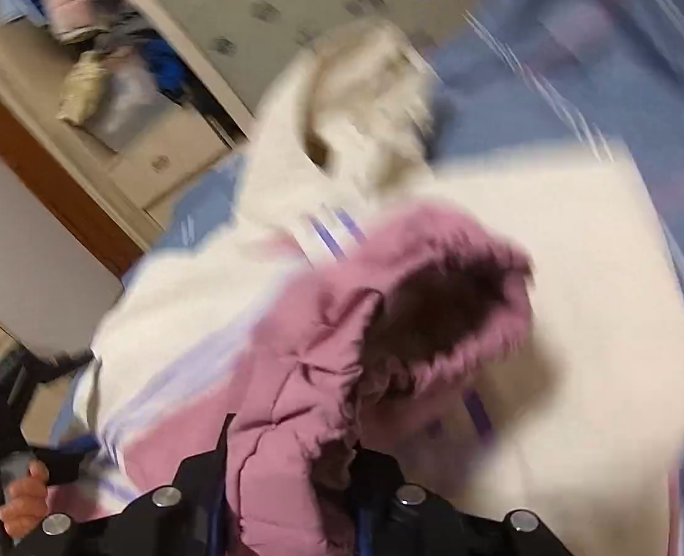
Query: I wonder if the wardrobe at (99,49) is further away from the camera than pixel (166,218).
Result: Nope.
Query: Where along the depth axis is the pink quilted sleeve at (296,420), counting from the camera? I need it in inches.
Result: It's roughly 3.2 in from the lens.
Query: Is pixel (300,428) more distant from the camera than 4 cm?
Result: Yep.
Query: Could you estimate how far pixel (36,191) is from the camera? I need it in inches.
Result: Maybe 67.0 in.
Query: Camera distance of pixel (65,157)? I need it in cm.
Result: It's roughly 102.2 cm from the lens.
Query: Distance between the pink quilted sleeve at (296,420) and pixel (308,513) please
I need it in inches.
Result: Straight line: 0.9 in.
